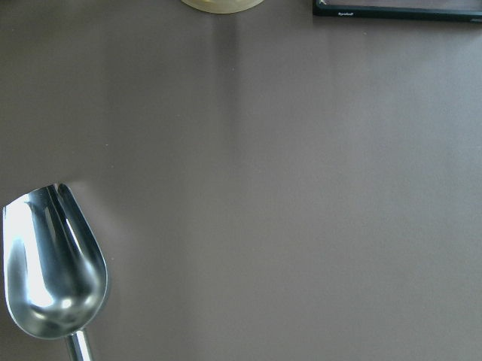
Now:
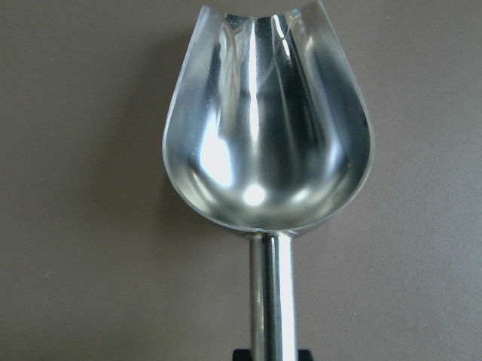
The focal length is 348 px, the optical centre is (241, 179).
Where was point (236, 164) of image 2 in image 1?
[52, 293]
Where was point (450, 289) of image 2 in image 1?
[184, 307]
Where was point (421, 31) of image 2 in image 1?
[138, 169]
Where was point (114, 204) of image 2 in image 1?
[3, 324]
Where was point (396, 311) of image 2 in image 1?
[162, 326]
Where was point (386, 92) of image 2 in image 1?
[128, 213]
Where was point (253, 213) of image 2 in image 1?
[66, 318]
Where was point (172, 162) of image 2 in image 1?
[14, 313]
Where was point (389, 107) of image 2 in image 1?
[132, 221]
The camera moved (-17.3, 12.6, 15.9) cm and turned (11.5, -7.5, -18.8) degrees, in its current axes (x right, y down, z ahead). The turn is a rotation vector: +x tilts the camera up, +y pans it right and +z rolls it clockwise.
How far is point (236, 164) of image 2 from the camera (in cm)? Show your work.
Same point in image 1: (52, 293)
Lens distortion: small
Without the rotation = (52, 293) rotated by (-11.5, 7.5, 18.8) degrees = (59, 302)
Parallax in x = 59 − 236 = -177 px
Pixels from centre = 59 − 241 = -182 px
Depth = (focal length × move right − pixels from centre × move ahead) / parallax = (348 × (-17.3) − (-182) × 15.9) / (-177) = (-6020.4 − (-2893.8)) / (-177) = -3126.6 / (-177) = 17.7 cm
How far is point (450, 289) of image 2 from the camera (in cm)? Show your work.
Same point in image 1: (184, 307)
Lens distortion: small
Without the rotation = (184, 307) rotated by (-11.5, 7.5, 18.8) degrees = (174, 368)
Parallax in x = 174 − 450 = -276 px
Pixels from centre = 174 − 241 = -67 px
Depth = (focal length × move right − pixels from centre × move ahead) / parallax = (348 × (-17.3) − (-67) × 15.9) / (-276) = (-6020.4 − (-1065.3)) / (-276) = -4955.1 / (-276) = 18.0 cm
